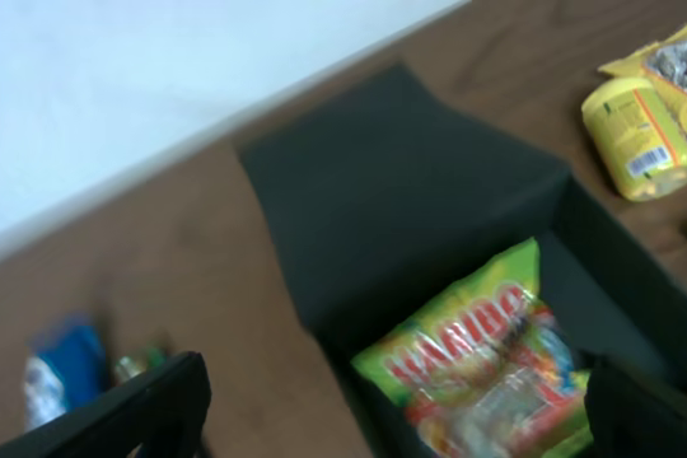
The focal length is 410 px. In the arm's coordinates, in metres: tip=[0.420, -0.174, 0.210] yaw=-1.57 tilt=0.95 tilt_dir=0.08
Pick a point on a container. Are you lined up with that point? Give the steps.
Container: pixel (649, 154)
Going straight down, the gripper lands at: (422, 421)
Error right in the image ≈ 0.171 m
Error up in the image ≈ 0.175 m
Image right, in the arm's axes = (cos(yaw), sin(yaw)) = (cos(-1.57), sin(-1.57)) = (0.001, -1.000)
Image up, in the arm's axes = (-sin(yaw), cos(yaw)) = (1.000, 0.001)
Move = error right × image right + error up × image up = 0.171 × (0.001, -1.000) + 0.175 × (1.000, 0.001) = (0.175, -0.171) m
Goal = tip + move = (0.420, -0.174) + (0.175, -0.171) = (0.595, -0.345) m
Distance to move = √(0.175² + (-0.171)²) = 0.245 m
Lined up (within 0.02 m)? 0.245 ≥ 0.02, so no
